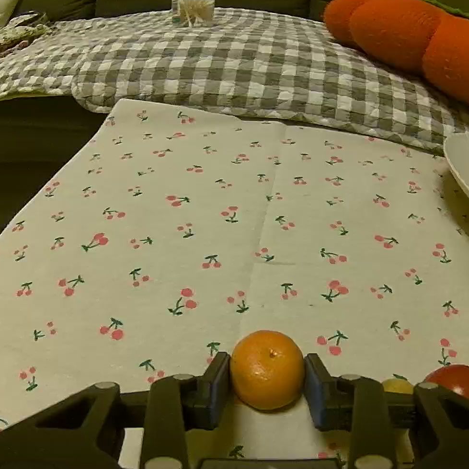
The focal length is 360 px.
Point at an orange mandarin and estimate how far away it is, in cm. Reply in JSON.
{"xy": [267, 370], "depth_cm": 13.7}
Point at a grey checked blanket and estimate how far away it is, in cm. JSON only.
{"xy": [224, 61], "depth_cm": 33.1}
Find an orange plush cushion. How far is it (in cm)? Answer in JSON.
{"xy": [445, 46], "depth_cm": 29.0}
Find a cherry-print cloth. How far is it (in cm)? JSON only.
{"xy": [224, 223], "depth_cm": 23.3}
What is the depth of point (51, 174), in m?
0.419
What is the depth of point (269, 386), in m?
0.136
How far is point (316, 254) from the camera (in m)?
0.225
